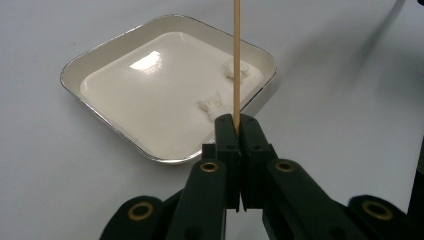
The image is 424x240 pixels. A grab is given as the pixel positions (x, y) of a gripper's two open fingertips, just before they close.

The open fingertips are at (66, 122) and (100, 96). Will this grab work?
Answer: Yes

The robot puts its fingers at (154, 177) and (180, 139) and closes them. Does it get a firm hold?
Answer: No

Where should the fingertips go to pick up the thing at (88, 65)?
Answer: [[55, 89], [91, 85]]

